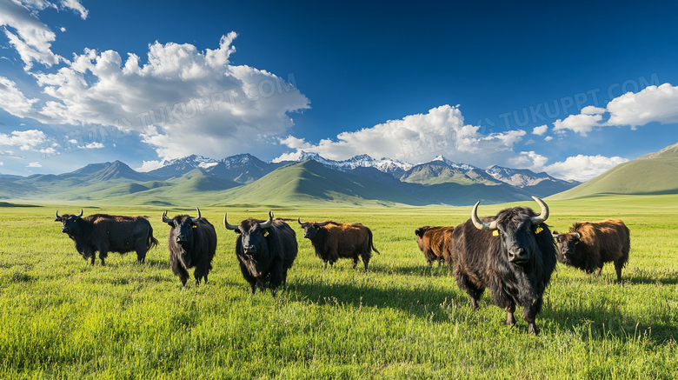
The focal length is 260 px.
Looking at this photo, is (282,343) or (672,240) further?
(672,240)

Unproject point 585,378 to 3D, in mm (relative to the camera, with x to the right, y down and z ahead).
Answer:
(3174, 2429, 3396)

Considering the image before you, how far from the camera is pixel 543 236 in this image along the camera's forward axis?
5293mm

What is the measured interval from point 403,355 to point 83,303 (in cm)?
666

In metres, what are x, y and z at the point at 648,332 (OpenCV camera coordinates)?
(5.63, 2.59, 4.79)

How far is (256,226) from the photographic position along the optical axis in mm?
7145

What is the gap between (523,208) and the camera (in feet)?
17.3

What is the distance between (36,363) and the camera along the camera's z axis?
349 centimetres

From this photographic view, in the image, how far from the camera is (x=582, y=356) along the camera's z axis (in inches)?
152

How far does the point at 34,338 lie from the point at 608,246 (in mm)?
15130

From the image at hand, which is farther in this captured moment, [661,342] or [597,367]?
[661,342]

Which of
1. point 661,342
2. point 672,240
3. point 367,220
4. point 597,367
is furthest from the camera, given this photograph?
point 367,220

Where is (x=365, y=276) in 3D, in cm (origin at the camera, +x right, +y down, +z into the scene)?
(94, 305, 934)

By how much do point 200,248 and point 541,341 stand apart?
8.81 metres

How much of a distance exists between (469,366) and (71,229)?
14697mm

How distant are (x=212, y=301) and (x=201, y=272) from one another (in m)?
2.70

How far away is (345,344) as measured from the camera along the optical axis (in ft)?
14.0

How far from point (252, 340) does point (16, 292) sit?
6675 millimetres

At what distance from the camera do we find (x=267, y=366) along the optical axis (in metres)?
3.67

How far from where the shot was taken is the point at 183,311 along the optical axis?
5.24m

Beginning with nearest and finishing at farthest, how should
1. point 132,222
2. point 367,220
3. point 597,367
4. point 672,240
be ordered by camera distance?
1. point 597,367
2. point 132,222
3. point 672,240
4. point 367,220

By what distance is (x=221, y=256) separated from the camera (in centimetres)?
1298

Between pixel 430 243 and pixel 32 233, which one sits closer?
pixel 430 243
